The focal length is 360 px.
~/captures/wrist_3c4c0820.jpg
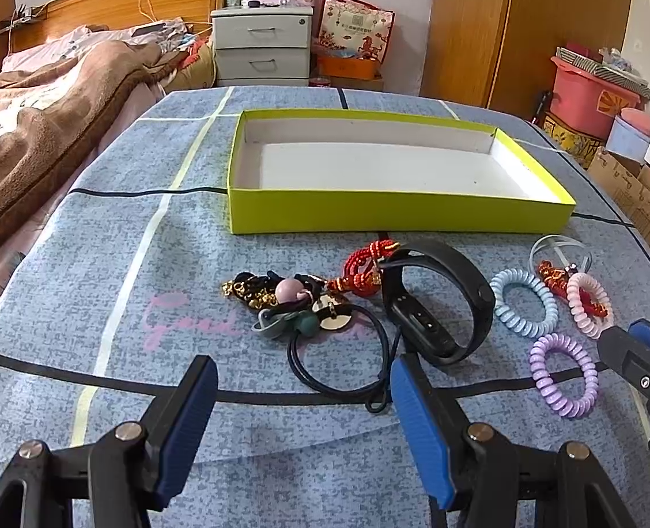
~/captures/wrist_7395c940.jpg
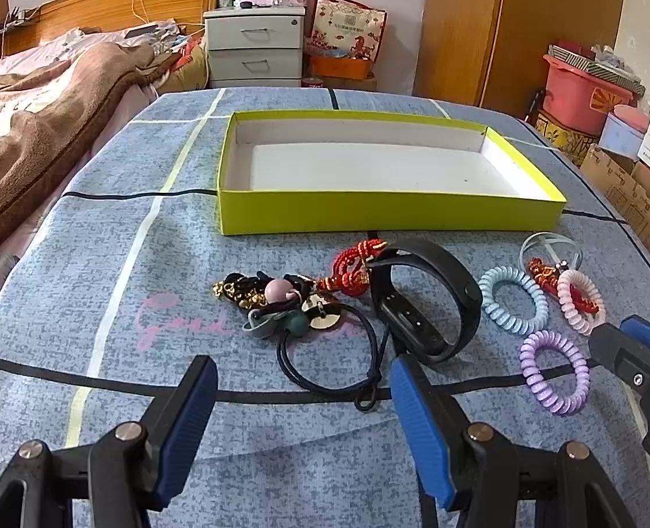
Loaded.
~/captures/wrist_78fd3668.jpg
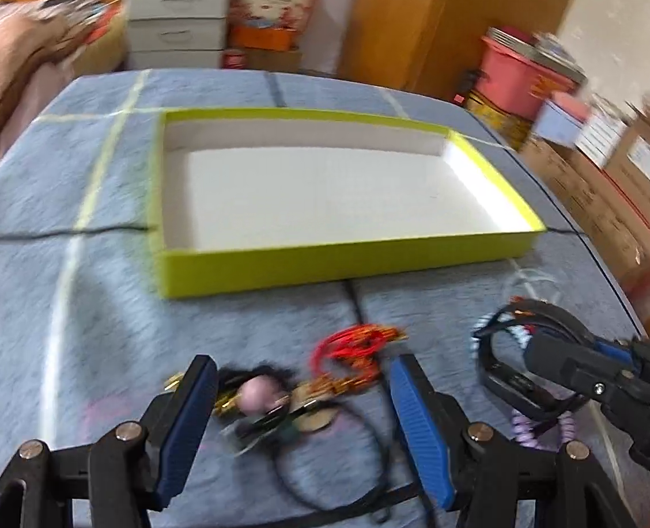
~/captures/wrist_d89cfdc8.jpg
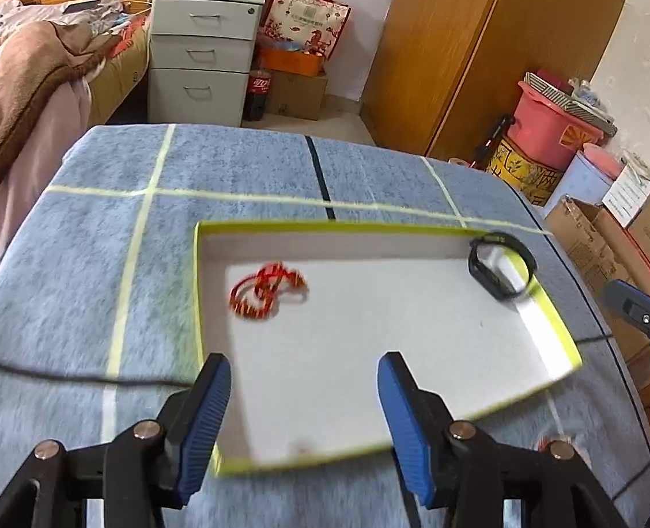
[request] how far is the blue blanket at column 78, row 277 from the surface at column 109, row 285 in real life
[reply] 2.5 centimeters
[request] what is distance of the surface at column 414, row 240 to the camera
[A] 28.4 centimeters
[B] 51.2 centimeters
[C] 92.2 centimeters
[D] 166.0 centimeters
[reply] A
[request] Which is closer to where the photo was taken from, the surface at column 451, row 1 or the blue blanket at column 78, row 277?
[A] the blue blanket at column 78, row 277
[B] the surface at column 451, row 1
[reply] A
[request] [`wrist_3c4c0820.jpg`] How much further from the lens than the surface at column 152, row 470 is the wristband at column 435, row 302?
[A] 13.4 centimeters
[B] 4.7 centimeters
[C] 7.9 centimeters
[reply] A
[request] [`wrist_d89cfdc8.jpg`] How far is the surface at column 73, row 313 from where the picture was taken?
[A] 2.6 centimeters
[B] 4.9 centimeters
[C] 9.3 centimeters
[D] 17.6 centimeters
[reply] D
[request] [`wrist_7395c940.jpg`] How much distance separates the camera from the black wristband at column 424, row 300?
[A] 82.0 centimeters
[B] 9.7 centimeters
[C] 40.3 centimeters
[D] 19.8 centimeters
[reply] D
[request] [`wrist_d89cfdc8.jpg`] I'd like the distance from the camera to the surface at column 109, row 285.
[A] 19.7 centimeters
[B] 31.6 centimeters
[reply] A
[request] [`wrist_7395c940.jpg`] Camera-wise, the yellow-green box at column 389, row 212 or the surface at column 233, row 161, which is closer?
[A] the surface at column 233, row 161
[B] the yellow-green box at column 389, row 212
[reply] B
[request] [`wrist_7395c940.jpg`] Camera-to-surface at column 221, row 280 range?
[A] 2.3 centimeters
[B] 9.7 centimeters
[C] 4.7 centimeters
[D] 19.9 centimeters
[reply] D
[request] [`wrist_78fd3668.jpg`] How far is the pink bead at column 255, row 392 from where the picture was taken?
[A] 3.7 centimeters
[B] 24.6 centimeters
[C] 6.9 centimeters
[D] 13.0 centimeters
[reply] D
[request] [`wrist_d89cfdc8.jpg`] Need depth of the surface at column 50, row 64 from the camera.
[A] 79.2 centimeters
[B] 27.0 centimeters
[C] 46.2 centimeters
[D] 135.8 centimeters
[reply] C
